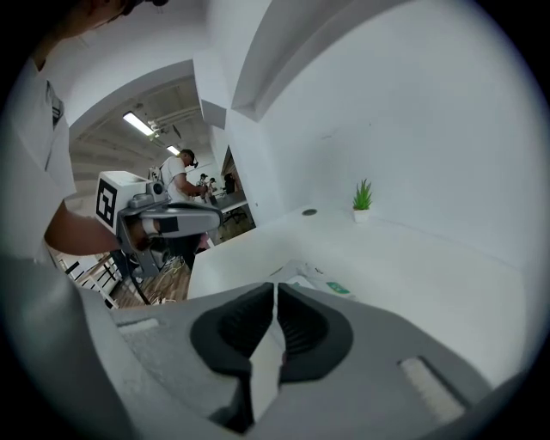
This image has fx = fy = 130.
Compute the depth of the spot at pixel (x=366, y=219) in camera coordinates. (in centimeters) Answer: about 36.3 centimeters
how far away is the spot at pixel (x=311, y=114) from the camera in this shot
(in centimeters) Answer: about 41.9 centimeters
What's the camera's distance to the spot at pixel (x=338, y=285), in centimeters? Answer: about 19.1 centimeters
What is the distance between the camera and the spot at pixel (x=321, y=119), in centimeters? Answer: about 39.1 centimeters
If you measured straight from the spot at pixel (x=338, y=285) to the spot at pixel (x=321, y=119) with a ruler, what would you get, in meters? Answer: about 0.527 meters
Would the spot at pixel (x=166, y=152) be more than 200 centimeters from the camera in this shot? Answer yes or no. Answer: yes
